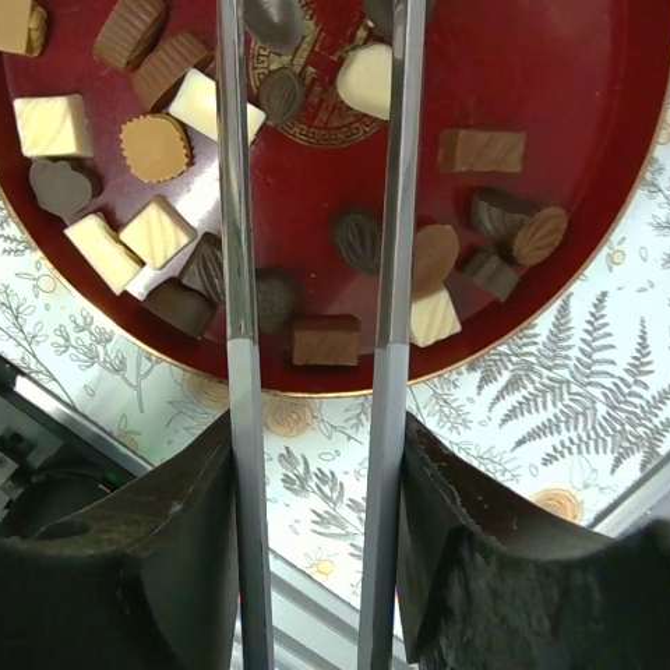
### Robot gripper fingers open to 0.5 in: is the cream cube at [52, 117] too wide to fit between them? Write 1 for yes and 0 for no.
1

### Seen in the photo, is the cream cube at [52, 117] positioned left or right of the red plate at [549, 70]?
left

